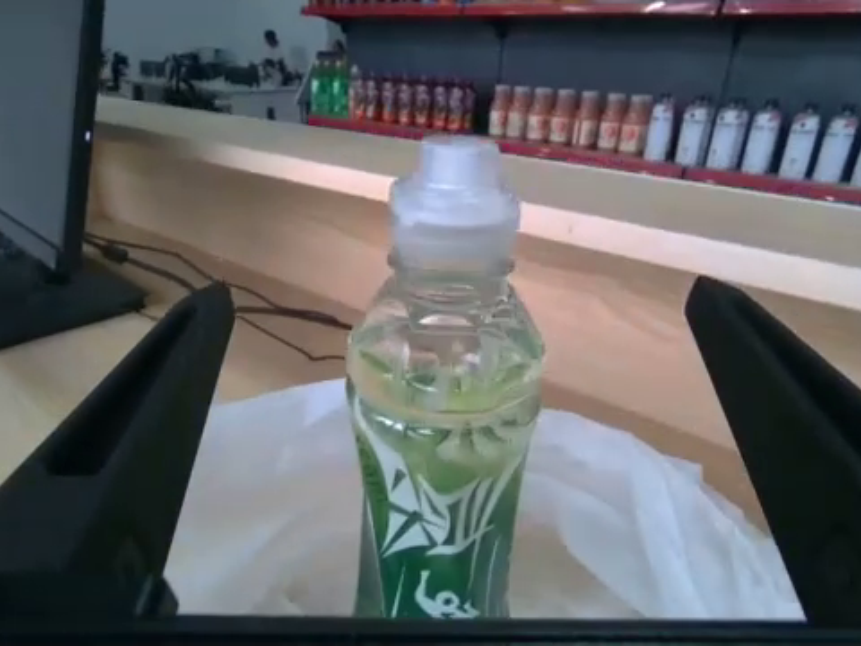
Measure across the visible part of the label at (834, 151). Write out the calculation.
Real size ≈ 15.7 cm
Edges: (826, 181), (845, 118)
Size in the image = √((845 − 826)² + (181 − 118)²) = 66 px
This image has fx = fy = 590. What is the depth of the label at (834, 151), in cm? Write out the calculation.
Distance = focal length × real size ÷ size in the image = 590 × 15.7 ÷ 66 = 140.3 cm
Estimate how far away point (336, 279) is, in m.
0.576
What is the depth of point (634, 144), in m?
1.726
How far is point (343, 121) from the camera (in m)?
2.052
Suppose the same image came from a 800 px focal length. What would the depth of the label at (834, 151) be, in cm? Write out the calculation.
Distance = focal length × real size ÷ size in the image = 800 × 15.7 ÷ 66 = 190.3 cm
